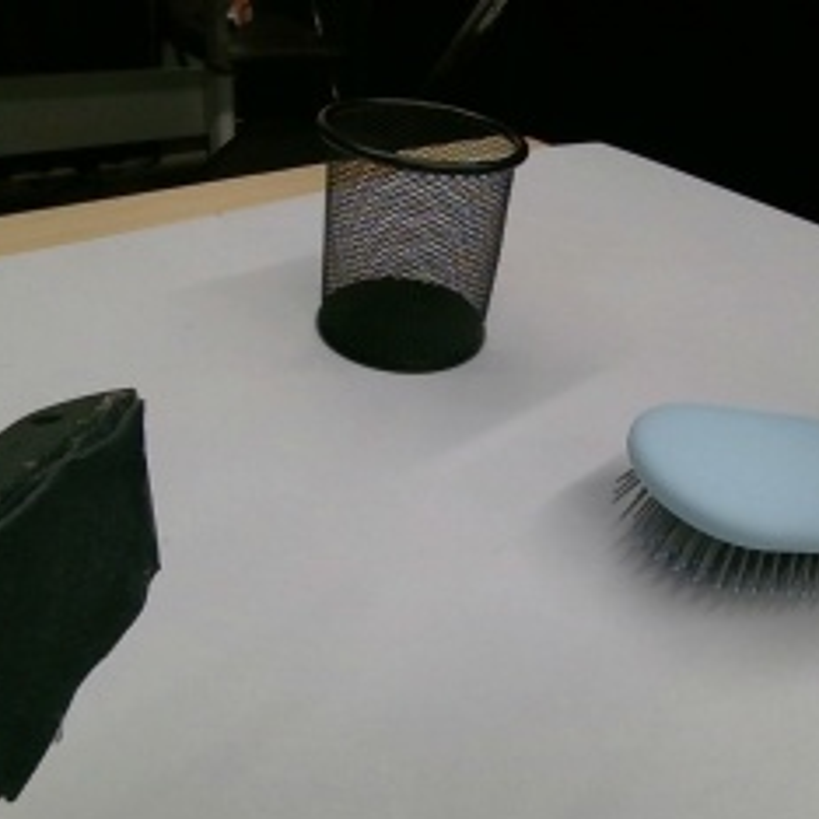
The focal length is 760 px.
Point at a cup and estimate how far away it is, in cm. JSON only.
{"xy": [421, 162], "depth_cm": 28.9}
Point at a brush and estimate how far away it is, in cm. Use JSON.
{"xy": [747, 491], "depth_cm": 25.3}
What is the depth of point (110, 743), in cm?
19.4
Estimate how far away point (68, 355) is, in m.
0.326
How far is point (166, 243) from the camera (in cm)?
42.3
